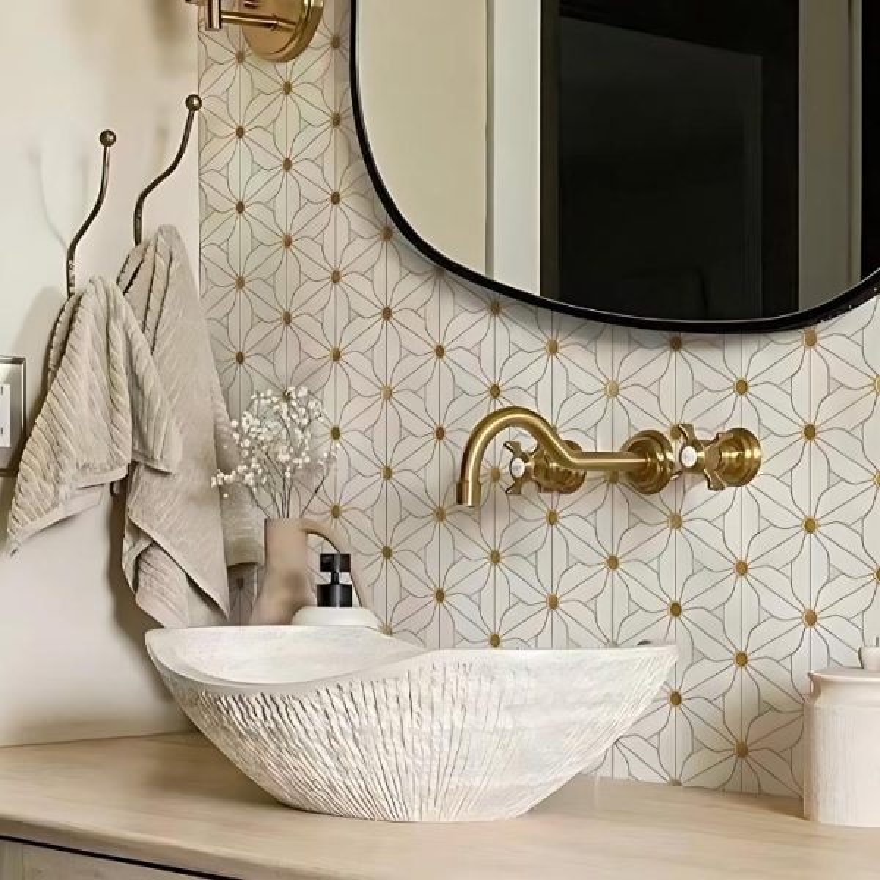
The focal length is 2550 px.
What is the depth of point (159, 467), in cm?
240.6
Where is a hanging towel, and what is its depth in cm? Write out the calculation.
Position in the image: (182, 497)
Endpoints: (167, 228), (194, 624)
Apparent size = √((194 - 167)² + (624 - 228)²) = 397 px
Actual size ≈ 38.5 cm
Depth = focal length · actual size / apparent size = 2550 · 38.5 / 397 = 247.3 cm
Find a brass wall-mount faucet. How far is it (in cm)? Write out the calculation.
Position in the image: (629, 462)
Endpoints: (465, 456), (759, 459)
Apparent size = √((759 - 465)² + (459 - 456)²) = 294 px
Actual size ≈ 24.6 cm
Depth = focal length · actual size / apparent size = 2550 · 24.6 / 294 = 213.4 cm
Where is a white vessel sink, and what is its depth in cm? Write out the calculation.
Position in the image: (402, 715)
Endpoints: (178, 701), (627, 728)
Apparent size = √((627 - 178)² + (728 - 701)²) = 450 px
Actual size ≈ 33.8 cm
Depth = focal length · actual size / apparent size = 2550 · 33.8 / 450 = 191.5 cm
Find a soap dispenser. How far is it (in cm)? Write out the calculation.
Position in the image: (335, 599)
Endpoints: (333, 553), (336, 625)
Apparent size = √((336 - 333)² + (625 - 553)²) = 72 px
Actual size ≈ 6.4 cm
Depth = focal length · actual size / apparent size = 2550 · 6.4 / 72 = 226.7 cm
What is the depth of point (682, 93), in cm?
216.5
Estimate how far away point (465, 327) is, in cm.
235.4
